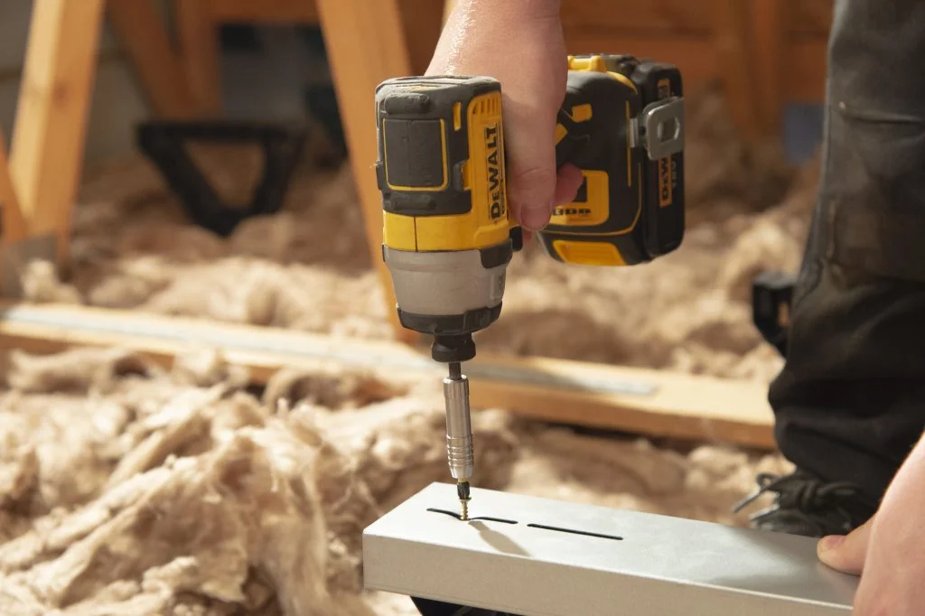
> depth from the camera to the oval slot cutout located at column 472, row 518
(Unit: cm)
79.3 centimetres.
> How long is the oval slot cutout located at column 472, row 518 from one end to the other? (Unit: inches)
1.7 inches.
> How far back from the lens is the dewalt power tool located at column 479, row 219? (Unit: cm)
75.8 centimetres.
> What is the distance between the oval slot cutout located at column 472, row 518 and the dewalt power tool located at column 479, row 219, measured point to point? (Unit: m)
0.147 metres.
